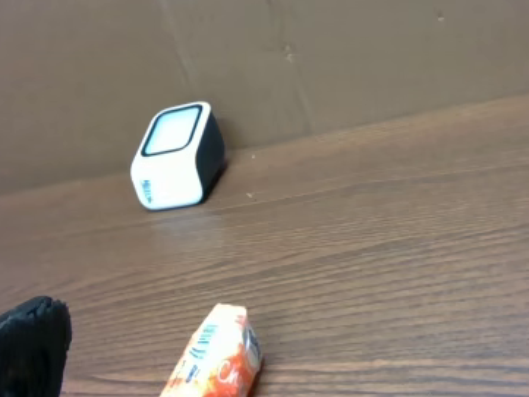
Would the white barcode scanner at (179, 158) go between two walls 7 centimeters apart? no
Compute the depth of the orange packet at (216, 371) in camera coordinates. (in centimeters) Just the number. 27.9
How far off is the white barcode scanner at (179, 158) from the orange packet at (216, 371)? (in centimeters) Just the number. 32.0
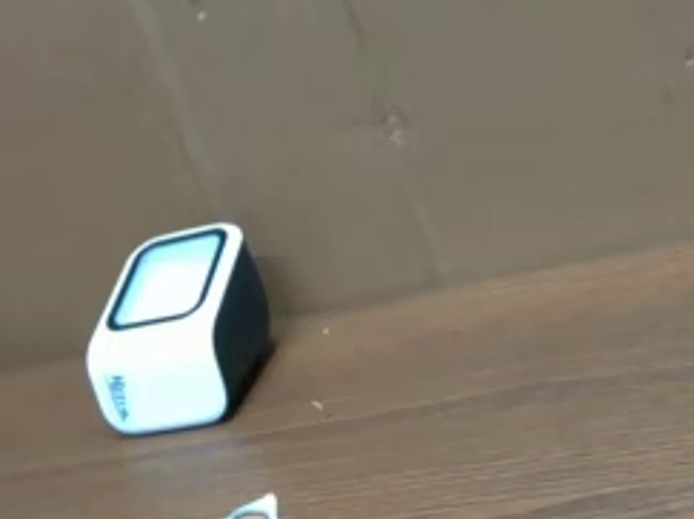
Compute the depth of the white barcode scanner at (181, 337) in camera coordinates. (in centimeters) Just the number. 55.7
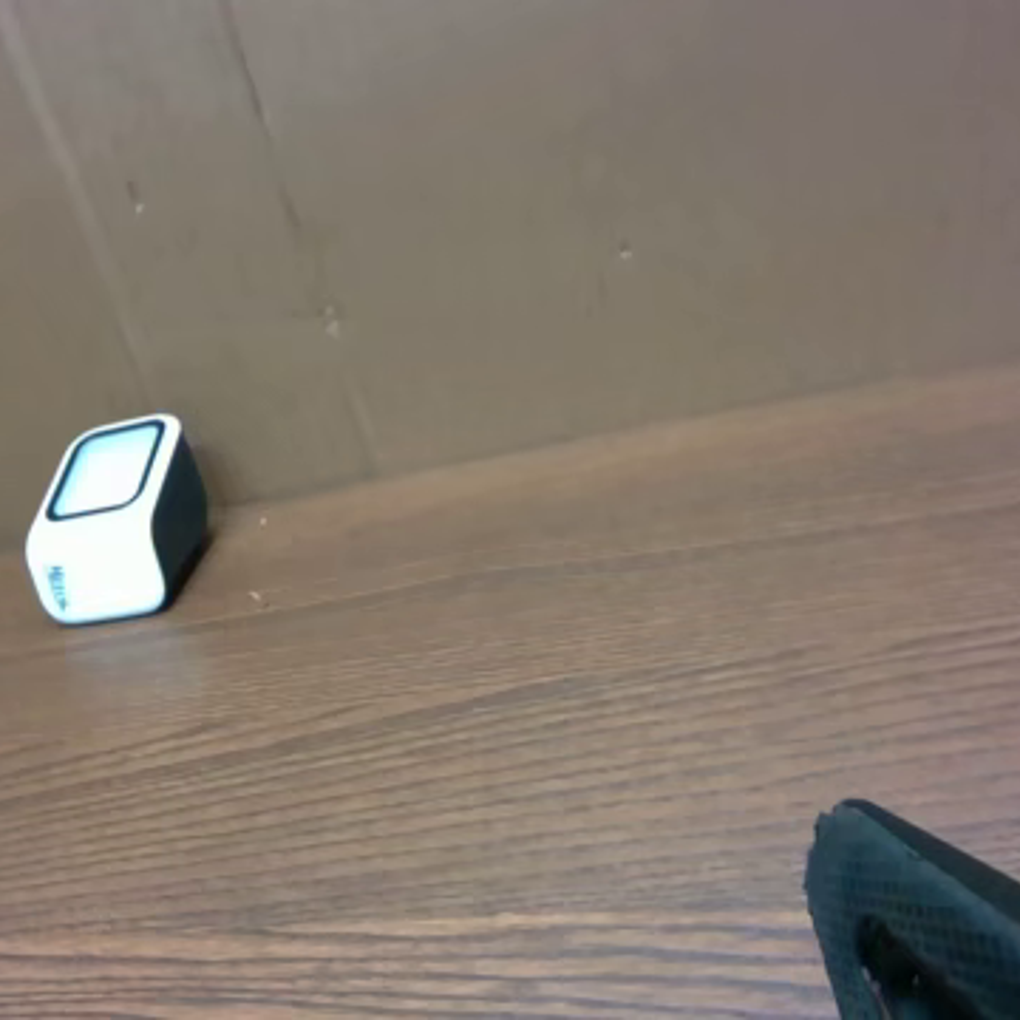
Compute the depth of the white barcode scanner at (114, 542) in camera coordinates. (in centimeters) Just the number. 55.5
